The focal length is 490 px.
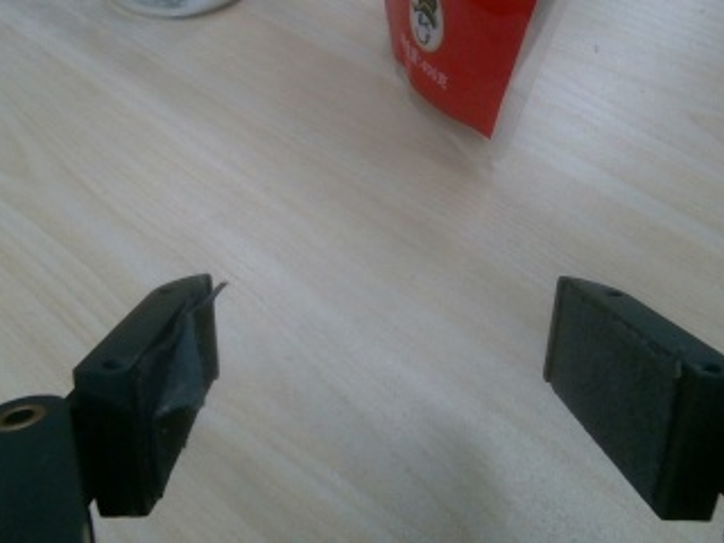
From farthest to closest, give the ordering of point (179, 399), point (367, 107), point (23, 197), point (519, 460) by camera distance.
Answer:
point (367, 107) > point (23, 197) > point (519, 460) > point (179, 399)

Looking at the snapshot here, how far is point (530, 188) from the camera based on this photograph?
183 mm

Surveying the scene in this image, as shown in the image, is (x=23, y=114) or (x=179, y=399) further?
(x=23, y=114)

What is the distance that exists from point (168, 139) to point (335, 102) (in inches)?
2.72

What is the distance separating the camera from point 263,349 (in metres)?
0.144

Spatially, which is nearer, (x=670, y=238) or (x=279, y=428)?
(x=279, y=428)

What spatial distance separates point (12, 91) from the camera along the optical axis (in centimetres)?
20.1

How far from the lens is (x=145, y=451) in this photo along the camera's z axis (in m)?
0.065

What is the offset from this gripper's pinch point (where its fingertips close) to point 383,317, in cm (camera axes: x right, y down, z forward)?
(0.4, 0.8, 3.9)

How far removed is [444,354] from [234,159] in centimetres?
10.6

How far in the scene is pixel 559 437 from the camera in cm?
13.5

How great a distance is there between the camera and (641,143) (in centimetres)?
19.7

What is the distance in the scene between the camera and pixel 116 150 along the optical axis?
185mm

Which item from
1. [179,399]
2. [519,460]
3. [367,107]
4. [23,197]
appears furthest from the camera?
[367,107]

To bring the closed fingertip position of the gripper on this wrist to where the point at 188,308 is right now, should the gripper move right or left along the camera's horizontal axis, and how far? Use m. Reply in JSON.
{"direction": "left", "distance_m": 0.032}

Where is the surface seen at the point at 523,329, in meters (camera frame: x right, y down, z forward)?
(0.049, 0.017, 0.152)

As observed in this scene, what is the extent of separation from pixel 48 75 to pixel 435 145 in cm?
17.0

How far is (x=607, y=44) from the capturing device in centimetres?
23.1

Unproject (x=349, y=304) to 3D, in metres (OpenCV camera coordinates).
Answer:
(-0.004, 0.010, 0.154)

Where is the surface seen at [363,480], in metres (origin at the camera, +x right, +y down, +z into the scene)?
(0.000, 0.054, 0.126)

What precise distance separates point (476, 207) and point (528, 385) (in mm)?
66

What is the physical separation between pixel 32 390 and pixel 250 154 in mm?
107

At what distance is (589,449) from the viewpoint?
0.134 meters

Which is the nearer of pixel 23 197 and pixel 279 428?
pixel 279 428

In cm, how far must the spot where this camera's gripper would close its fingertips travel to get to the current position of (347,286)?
4.5

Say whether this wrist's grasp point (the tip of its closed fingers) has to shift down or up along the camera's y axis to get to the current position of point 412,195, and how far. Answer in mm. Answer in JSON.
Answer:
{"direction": "up", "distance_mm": 34}

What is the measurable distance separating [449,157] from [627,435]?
13.1 cm
